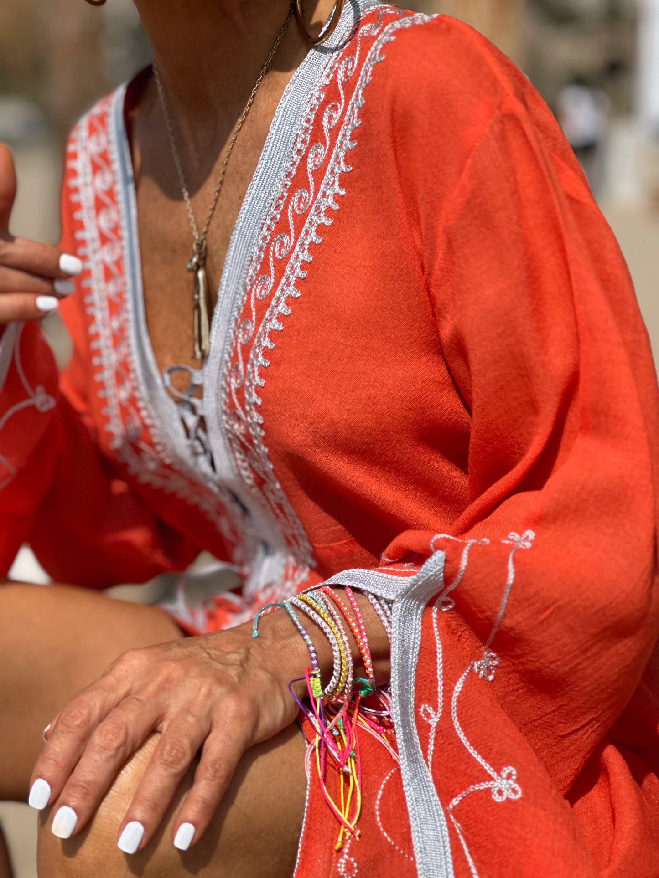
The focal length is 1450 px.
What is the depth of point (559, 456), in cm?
71.2
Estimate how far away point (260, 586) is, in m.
0.936
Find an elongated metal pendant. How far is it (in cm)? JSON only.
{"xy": [199, 306], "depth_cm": 87.6}
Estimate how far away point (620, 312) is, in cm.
71.0
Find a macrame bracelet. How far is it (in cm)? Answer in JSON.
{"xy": [345, 640], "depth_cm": 73.3}
